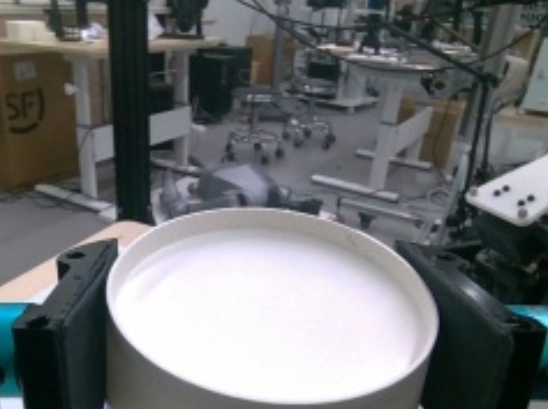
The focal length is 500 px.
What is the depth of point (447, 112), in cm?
305.4
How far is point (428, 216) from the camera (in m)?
2.450
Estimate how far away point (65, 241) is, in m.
2.133
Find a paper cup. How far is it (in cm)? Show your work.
Location: (274, 329)
Opposite edges: (109, 377), (419, 386)
Size in pixels = sqrt((419 - 109)^2 + (386 - 377)^2) = 310 px
True size ≈ 5.0 cm
Depth = focal length * true size / size in pixels = 500 * 5.0 / 310 = 8.1 cm
